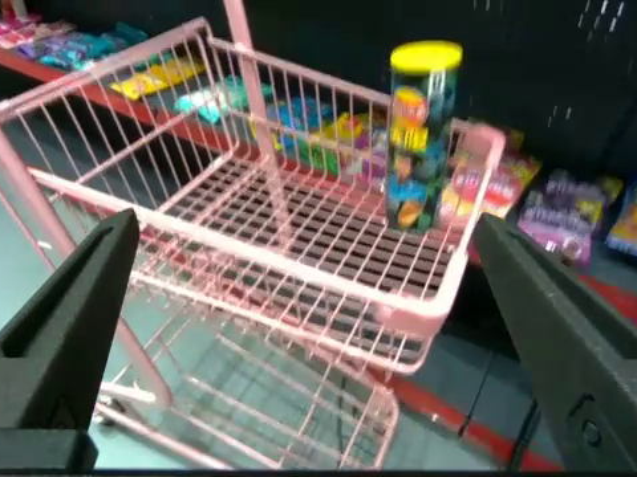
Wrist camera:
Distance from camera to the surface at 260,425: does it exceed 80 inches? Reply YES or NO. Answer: NO
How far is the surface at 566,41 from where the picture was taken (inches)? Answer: I'd estimate 30.0 inches.
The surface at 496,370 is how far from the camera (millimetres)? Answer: Roughly 981 millimetres from the viewpoint.
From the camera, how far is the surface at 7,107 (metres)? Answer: The camera is 0.398 metres from the surface at 7,107.
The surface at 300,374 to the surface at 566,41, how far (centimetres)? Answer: The distance is about 84.6 centimetres.
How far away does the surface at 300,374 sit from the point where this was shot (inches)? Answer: I'd say 40.7 inches.
